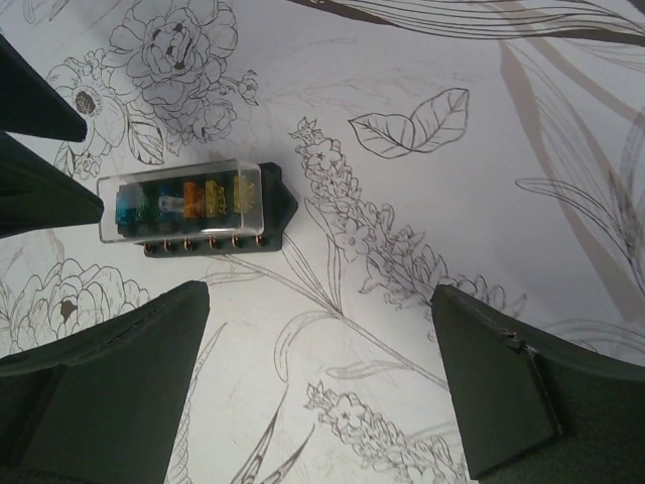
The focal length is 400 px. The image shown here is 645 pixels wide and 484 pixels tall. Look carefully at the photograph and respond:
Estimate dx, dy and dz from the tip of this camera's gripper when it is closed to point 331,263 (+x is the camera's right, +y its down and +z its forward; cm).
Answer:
(0.9, -0.7, 7.5)

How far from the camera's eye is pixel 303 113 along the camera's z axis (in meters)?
0.24

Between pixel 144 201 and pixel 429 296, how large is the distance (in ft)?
0.55

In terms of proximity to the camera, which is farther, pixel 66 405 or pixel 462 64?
pixel 462 64

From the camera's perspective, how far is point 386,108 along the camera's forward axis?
224 millimetres

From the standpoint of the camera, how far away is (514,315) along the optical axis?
0.19m

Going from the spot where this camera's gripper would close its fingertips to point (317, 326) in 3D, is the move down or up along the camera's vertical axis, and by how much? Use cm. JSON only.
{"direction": "down", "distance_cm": 2.8}

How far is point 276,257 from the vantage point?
0.770 ft

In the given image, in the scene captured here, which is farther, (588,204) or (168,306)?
(588,204)

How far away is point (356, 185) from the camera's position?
22.5cm

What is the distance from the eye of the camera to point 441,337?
0.463 ft

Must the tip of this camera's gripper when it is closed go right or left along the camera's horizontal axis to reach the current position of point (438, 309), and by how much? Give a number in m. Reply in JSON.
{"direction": "right", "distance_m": 0.047}

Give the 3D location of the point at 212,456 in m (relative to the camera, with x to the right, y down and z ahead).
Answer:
(-0.068, 0.127, 0.234)

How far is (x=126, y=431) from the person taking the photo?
8.9 cm

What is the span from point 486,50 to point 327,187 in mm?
112

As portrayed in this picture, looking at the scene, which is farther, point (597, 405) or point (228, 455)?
point (228, 455)

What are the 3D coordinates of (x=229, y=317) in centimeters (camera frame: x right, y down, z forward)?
(-5.9, 4.4, 24.0)

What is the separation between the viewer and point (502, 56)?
8.16 inches

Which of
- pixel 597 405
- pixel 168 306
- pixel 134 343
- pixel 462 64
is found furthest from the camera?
pixel 462 64

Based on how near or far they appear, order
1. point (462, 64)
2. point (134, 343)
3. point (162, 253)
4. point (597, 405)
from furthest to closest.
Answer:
point (162, 253) > point (462, 64) > point (134, 343) > point (597, 405)

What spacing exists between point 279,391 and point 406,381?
73 millimetres

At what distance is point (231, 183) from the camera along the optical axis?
210 mm

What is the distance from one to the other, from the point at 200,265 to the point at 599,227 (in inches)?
8.66

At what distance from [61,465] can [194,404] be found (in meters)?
0.18

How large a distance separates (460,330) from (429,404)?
0.10 m

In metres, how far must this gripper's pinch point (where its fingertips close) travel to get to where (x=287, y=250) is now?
0.09

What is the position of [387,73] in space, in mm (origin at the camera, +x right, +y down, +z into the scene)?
(35, -98, 226)
